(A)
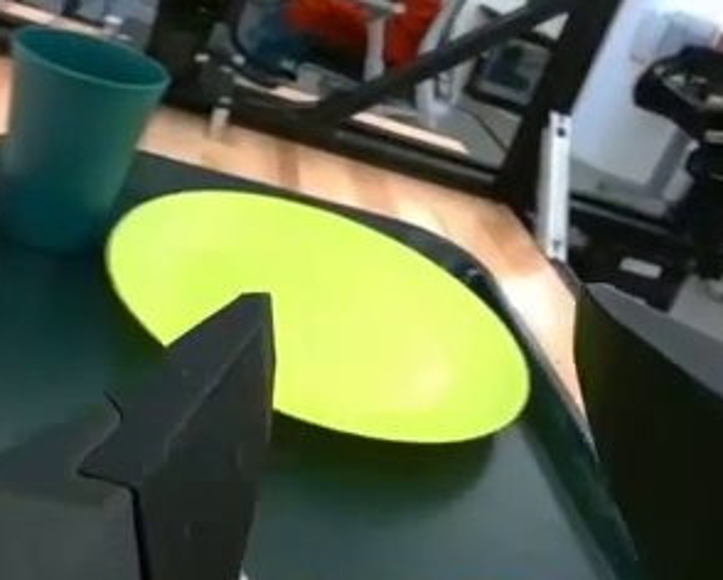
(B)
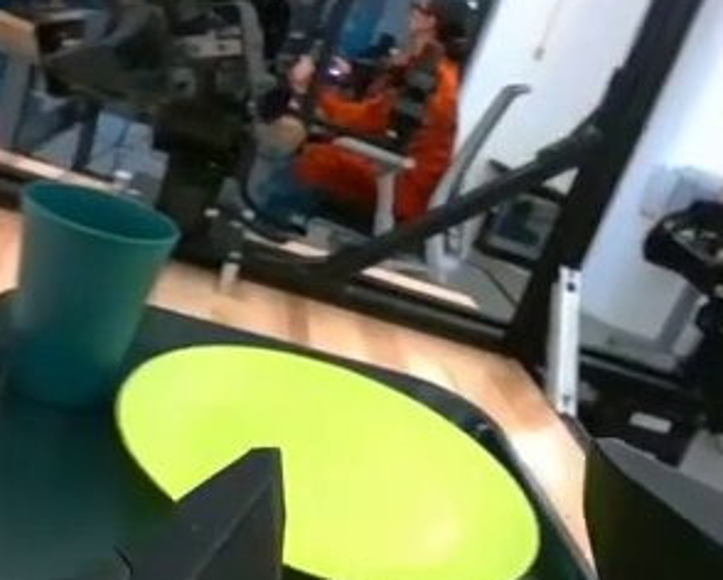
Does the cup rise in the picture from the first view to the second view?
no
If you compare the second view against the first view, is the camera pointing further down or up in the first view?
down
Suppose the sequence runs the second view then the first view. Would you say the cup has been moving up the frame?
yes
